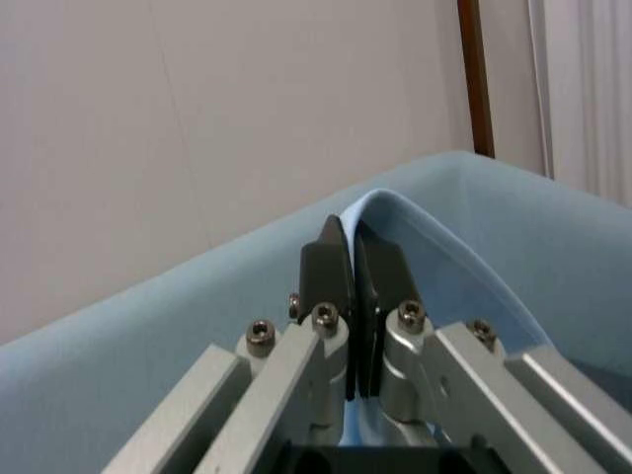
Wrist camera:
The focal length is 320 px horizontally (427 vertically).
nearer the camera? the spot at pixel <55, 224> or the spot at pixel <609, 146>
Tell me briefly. The spot at pixel <55, 224> is nearer the lens.
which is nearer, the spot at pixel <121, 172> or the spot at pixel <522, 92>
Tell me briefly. Pretty sure it's the spot at pixel <121, 172>.
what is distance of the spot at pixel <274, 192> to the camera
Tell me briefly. About 70.7 cm from the camera.
